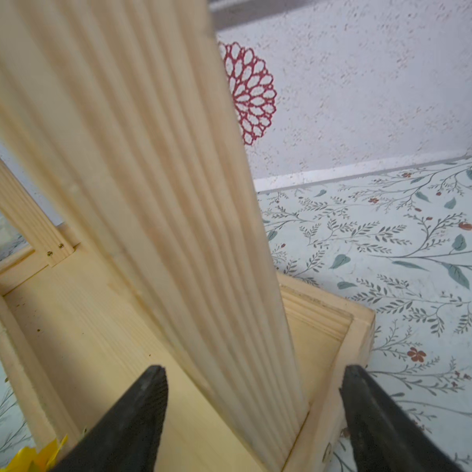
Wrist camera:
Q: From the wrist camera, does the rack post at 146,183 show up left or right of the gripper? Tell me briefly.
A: Aligning the TCP with the rack post at 146,183 requires a shift to the left.
